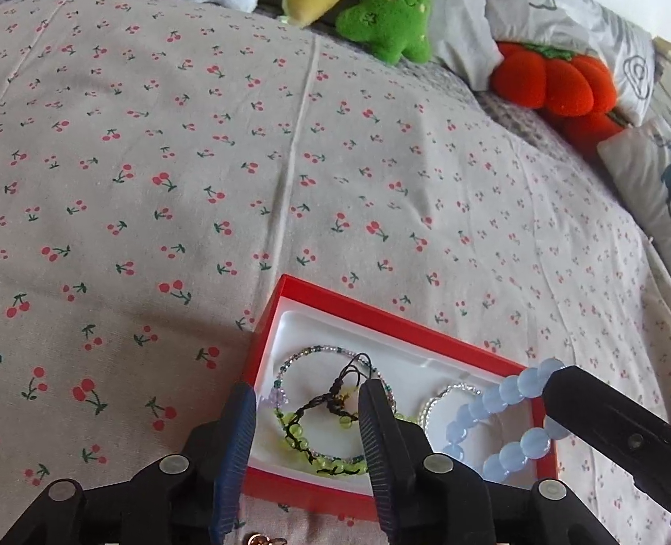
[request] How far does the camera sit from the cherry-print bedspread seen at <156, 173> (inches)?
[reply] about 9.4 inches
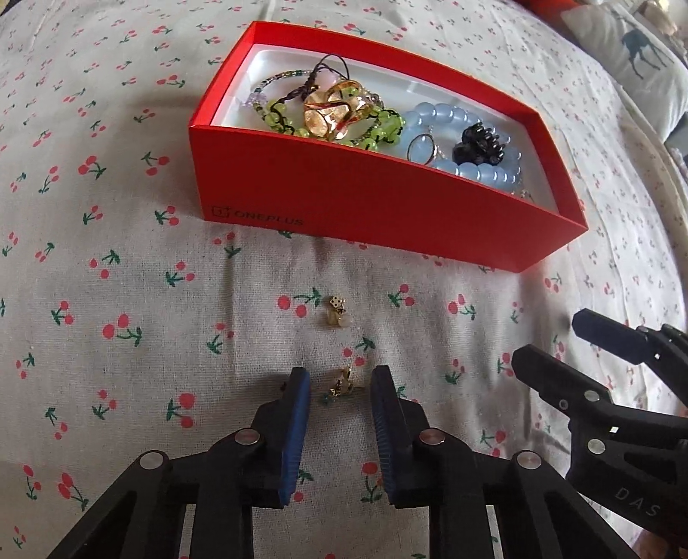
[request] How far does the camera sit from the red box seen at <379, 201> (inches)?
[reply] about 4.6 inches
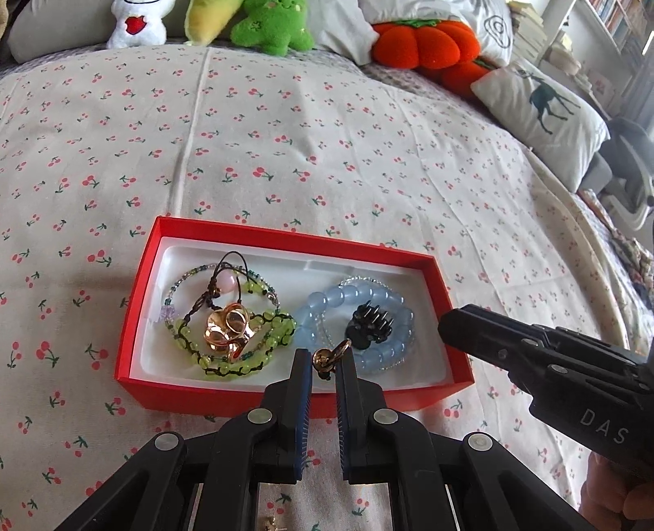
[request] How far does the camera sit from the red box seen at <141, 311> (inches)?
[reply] about 4.9 inches
